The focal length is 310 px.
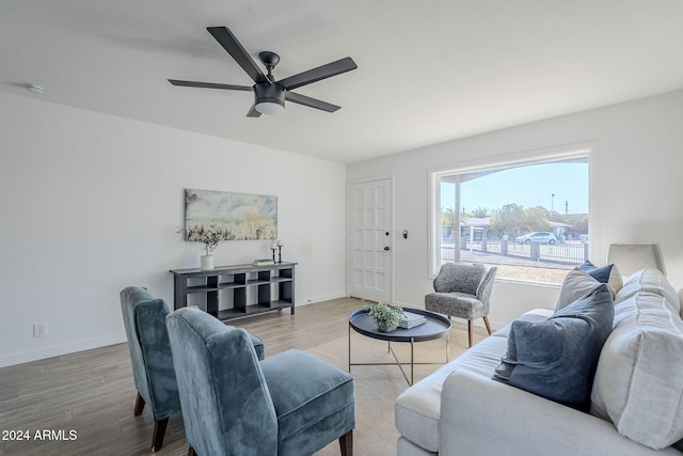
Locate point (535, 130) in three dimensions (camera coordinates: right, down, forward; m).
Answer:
(2.19, -1.10, 3.55)

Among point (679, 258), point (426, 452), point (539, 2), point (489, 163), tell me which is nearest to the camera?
point (426, 452)

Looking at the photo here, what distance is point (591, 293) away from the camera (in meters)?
1.36

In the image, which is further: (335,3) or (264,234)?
(264,234)

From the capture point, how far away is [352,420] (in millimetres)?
1638

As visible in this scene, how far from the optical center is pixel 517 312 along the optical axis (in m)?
3.71

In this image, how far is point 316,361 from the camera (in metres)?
1.79

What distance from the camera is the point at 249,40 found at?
79.0 inches

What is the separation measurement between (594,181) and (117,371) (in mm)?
4876

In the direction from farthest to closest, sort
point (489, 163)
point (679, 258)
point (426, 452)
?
point (489, 163)
point (679, 258)
point (426, 452)

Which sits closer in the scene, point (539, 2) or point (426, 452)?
point (426, 452)

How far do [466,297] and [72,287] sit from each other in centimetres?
411

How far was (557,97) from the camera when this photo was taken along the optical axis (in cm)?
288

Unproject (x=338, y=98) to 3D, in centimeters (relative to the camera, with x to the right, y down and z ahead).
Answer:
(-2, -119, 289)

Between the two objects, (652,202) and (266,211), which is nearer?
(652,202)

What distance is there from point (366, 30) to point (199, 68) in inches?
51.4

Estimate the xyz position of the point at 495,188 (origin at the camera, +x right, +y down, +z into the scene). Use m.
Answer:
(2.00, -0.51, 4.07)

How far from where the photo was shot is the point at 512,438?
1.05m

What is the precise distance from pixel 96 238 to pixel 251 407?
3.10 metres

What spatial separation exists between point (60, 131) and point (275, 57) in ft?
8.28

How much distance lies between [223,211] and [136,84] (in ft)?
6.11

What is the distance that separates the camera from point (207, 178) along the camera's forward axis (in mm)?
4074

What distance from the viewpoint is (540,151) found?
138 inches
